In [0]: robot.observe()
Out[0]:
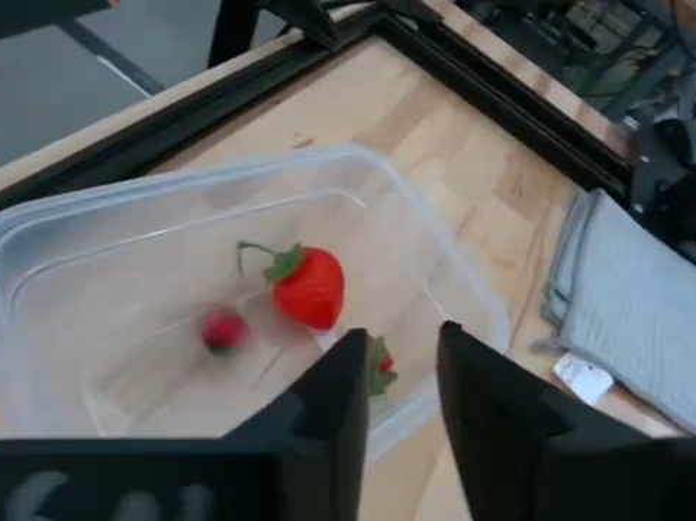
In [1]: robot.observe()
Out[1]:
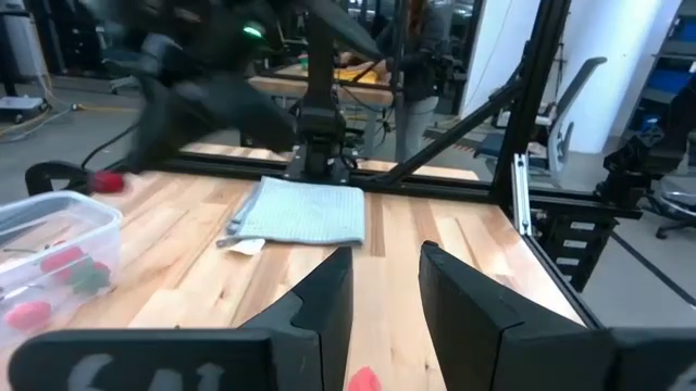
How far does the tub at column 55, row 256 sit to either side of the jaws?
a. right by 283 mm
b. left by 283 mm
b
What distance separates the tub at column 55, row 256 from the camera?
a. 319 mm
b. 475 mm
a
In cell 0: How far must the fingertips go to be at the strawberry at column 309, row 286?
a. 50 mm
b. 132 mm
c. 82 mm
b
